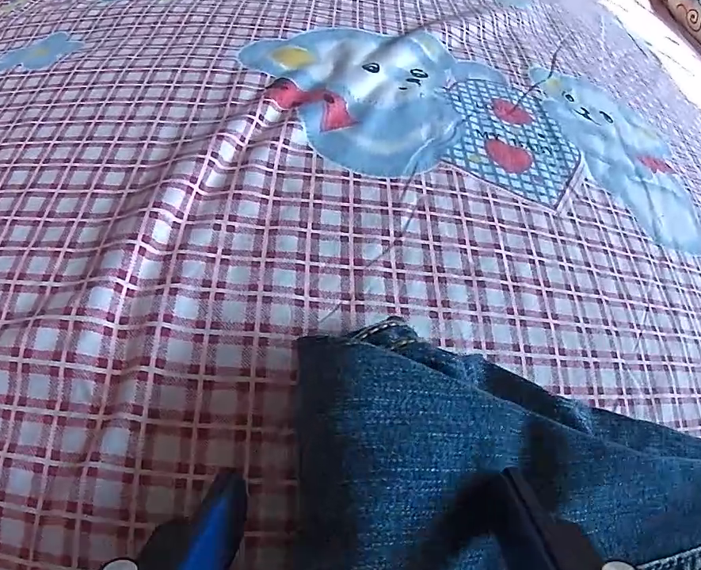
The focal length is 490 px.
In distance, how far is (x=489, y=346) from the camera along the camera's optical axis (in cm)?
16.6

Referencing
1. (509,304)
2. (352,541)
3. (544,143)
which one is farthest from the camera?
(544,143)

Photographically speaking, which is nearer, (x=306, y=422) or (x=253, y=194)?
(x=306, y=422)

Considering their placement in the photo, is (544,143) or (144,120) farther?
(544,143)

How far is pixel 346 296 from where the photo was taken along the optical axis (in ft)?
0.55

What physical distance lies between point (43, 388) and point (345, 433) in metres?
0.10

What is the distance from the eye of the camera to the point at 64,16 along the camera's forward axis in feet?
0.85

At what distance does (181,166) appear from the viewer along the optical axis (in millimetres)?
181

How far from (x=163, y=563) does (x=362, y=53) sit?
272 millimetres

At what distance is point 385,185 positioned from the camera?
0.20m

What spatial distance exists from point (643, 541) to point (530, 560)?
0.162ft

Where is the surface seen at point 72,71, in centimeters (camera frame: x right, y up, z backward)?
(-15.0, 12.2, -21.8)

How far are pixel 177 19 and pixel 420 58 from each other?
153 mm

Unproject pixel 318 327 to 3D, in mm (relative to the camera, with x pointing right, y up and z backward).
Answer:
(-10, -13, -156)

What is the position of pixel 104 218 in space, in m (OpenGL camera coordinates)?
(-0.092, 0.028, -0.166)

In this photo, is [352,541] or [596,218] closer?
[352,541]

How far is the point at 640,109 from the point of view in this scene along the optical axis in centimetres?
33.2

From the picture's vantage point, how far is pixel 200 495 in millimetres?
119

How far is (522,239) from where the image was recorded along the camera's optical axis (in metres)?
0.20

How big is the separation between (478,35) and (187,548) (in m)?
0.36

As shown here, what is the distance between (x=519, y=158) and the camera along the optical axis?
0.777 ft

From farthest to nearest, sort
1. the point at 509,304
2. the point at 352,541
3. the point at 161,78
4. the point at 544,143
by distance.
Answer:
the point at 544,143
the point at 161,78
the point at 509,304
the point at 352,541

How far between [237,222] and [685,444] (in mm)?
185
